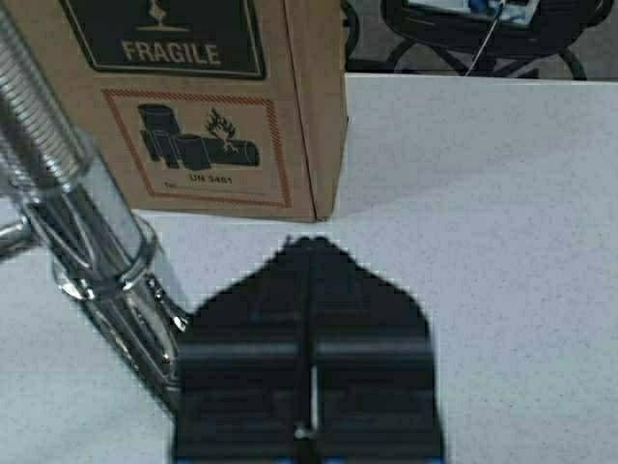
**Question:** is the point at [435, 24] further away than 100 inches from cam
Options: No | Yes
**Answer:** No

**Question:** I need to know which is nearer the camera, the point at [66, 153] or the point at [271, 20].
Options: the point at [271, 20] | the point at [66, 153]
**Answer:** the point at [66, 153]

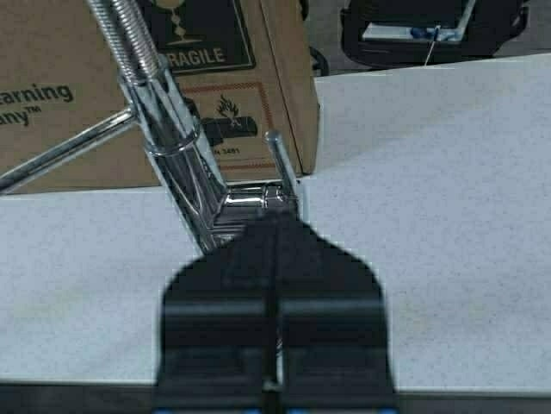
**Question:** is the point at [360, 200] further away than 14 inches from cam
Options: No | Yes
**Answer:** Yes

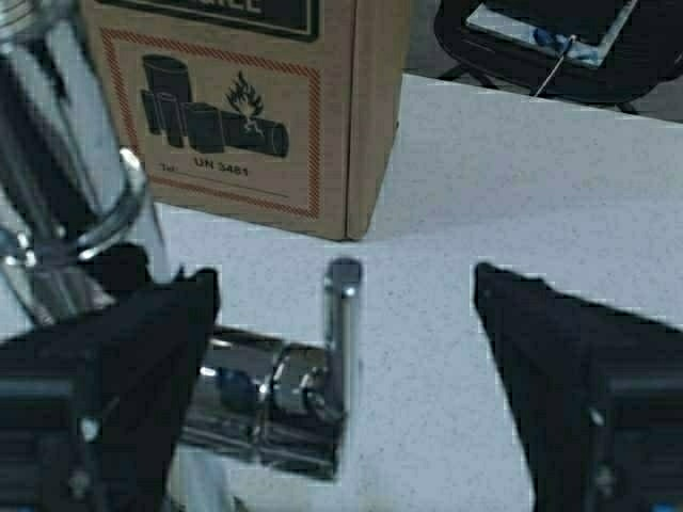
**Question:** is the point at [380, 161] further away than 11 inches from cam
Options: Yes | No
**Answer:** Yes

